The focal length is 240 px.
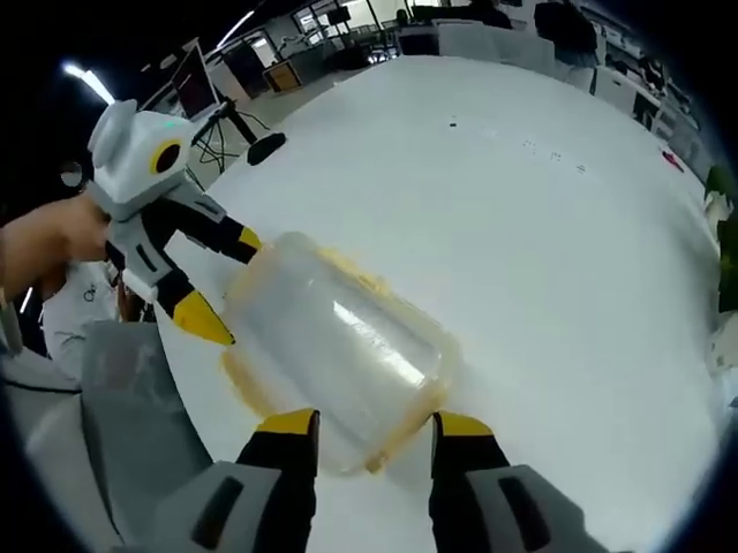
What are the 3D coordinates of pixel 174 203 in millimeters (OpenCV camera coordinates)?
(-162, -76, 141)

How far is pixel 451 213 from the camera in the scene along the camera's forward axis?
0.789 ft

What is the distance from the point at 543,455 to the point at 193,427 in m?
0.41

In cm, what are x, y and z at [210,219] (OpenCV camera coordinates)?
(-13.8, -6.5, 16.9)

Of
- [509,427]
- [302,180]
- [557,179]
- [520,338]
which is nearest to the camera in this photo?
[509,427]

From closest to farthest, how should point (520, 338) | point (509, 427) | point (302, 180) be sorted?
point (509, 427) < point (520, 338) < point (302, 180)

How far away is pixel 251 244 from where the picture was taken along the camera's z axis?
198 millimetres

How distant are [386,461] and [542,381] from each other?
14.4 centimetres

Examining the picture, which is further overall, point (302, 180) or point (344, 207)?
point (302, 180)

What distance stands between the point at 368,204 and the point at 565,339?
25.7 centimetres

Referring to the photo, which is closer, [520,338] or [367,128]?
[520,338]

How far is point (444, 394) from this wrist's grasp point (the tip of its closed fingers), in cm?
7.2

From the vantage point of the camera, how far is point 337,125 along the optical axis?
40.4 centimetres

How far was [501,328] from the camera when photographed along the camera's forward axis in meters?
0.18

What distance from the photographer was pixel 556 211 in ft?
0.67

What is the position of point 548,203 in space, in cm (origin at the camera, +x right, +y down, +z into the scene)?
(20.5, -10.6, 21.1)

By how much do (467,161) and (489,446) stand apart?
314 mm

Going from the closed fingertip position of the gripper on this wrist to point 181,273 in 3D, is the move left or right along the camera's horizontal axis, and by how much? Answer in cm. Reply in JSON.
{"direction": "left", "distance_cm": 14.5}

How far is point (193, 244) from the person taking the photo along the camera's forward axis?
391 millimetres

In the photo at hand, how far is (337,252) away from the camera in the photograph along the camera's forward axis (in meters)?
0.26

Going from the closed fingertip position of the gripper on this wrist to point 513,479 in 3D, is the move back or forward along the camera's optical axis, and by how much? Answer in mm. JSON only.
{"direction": "back", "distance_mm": 83}

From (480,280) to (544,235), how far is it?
9.5 cm

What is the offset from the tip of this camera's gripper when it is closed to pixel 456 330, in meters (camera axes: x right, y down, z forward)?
(0.060, -0.026, 0.067)

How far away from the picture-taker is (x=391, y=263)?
0.24 m

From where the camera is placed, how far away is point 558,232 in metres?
0.20

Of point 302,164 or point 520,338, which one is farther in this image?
point 302,164

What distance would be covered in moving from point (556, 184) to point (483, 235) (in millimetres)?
145
